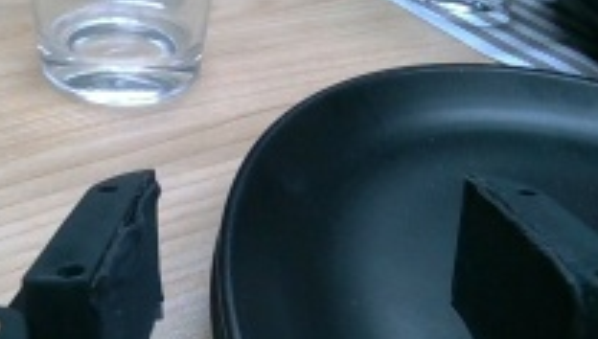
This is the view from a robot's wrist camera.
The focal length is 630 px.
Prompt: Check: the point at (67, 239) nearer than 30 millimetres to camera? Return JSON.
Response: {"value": false}

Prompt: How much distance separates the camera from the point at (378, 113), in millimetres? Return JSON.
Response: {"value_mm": 197}

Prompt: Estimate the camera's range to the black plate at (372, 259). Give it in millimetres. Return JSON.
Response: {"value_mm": 167}

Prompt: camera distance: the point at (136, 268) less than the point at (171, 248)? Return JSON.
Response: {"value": true}

